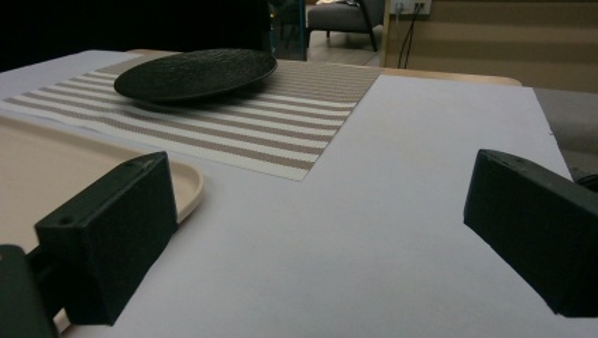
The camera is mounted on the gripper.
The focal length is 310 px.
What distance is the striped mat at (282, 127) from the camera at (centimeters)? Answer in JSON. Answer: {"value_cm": 30.6}
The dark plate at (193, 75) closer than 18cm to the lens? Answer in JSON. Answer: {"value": false}
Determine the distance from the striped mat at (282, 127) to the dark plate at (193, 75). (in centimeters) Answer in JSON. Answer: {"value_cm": 20.7}
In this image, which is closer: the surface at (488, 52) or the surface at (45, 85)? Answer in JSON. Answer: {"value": "surface at (45, 85)"}
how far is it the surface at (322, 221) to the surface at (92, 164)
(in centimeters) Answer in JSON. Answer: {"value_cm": 20.5}
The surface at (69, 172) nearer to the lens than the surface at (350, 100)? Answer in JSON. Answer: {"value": true}
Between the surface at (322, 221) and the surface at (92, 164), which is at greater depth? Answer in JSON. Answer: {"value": "surface at (92, 164)"}
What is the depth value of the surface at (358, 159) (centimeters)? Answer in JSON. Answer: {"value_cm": 25.2}
